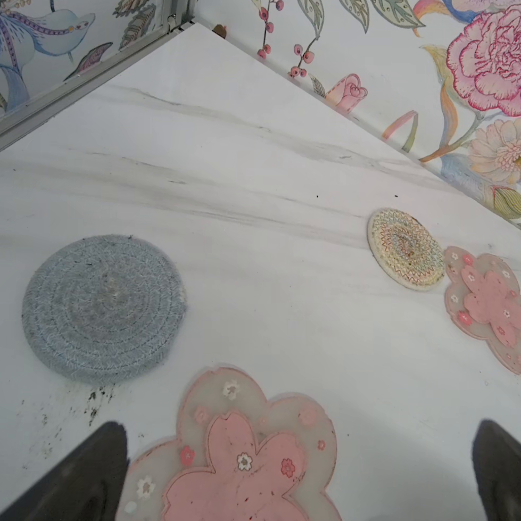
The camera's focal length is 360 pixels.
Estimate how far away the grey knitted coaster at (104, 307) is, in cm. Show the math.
Actual size ≈ 10.8 cm
Edge pixels: (81, 381), (125, 236)
Size in the image = √((125 − 81)² + (381 − 236)²) = 152 px
Distance = focal length × actual size ÷ size in the image = 360 × 10.8 ÷ 152 = 25.6 cm
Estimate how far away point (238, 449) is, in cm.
24.9
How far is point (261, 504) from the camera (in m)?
0.238
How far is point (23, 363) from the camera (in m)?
0.228
